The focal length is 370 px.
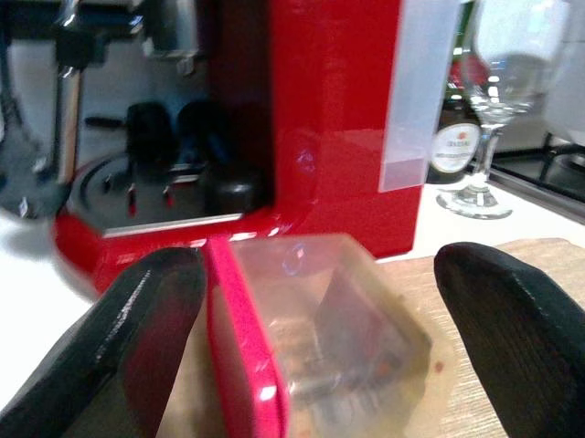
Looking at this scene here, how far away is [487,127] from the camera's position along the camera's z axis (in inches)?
12.99

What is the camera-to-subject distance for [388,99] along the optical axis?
0.22m

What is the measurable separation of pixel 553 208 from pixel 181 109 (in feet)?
1.26

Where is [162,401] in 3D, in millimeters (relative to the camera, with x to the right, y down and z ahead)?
(-27, 36, 75)

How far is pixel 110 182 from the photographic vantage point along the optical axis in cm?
30.3

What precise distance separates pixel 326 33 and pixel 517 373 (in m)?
0.17

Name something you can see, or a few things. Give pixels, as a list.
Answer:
- container (310, 338)

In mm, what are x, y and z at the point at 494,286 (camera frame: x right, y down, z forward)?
(41, 13, 77)

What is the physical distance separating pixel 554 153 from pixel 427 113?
0.31 m

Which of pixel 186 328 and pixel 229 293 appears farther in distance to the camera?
pixel 229 293

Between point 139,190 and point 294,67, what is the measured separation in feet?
0.54

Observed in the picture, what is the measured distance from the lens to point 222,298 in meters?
0.13

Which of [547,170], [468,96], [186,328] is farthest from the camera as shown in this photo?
[547,170]

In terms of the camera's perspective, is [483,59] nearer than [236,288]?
No

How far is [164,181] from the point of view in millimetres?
304

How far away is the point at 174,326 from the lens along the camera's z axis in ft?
0.26

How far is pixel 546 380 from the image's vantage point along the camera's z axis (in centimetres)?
6.2

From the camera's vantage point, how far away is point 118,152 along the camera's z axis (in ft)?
1.31
